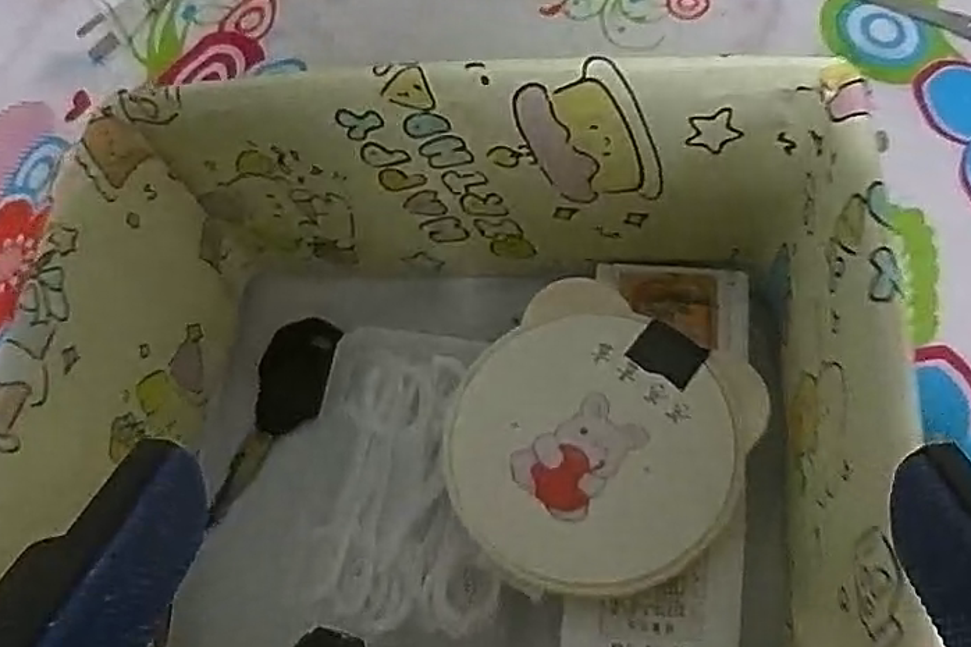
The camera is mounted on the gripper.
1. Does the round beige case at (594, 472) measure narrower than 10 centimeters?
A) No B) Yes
B) Yes
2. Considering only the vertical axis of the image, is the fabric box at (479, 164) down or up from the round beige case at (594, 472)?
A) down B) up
B) up
